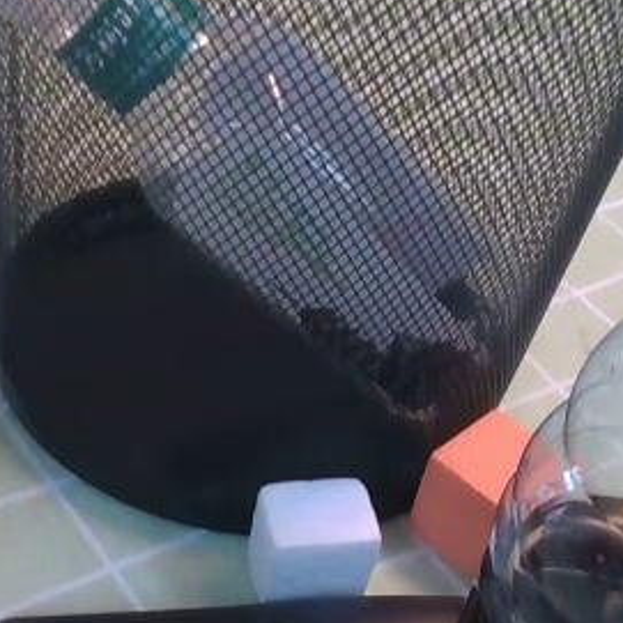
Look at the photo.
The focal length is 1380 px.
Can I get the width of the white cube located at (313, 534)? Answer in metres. 0.040 m.
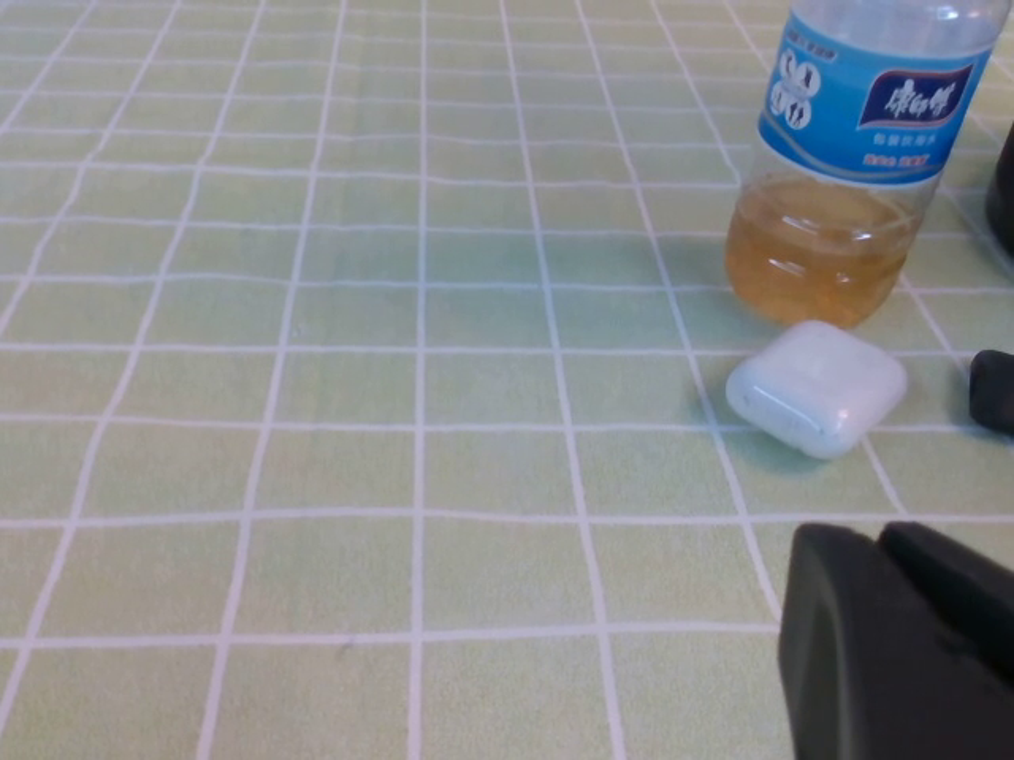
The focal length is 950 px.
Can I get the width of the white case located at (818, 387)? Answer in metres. 0.041 m.
